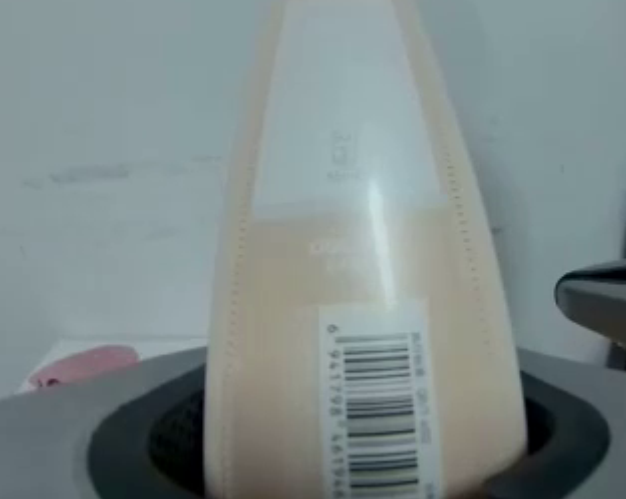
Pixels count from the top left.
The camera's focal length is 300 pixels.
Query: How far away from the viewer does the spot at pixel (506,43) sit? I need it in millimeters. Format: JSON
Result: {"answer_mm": 393}
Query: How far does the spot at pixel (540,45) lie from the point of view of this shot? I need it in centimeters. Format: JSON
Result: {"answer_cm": 40}
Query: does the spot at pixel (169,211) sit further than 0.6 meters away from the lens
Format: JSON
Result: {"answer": false}
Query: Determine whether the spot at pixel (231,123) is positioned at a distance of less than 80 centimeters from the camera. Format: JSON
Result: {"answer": true}
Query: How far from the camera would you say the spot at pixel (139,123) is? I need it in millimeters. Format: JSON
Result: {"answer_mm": 385}
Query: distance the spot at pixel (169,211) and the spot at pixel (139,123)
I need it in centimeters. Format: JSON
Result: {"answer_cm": 14}
